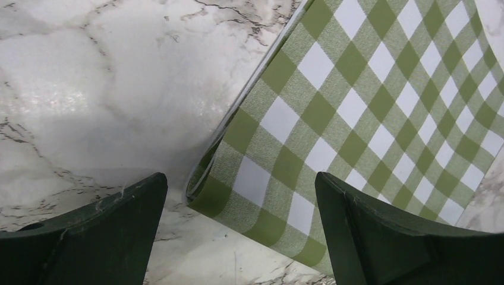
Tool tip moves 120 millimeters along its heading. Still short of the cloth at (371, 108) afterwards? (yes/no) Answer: No.
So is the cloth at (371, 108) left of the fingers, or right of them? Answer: right
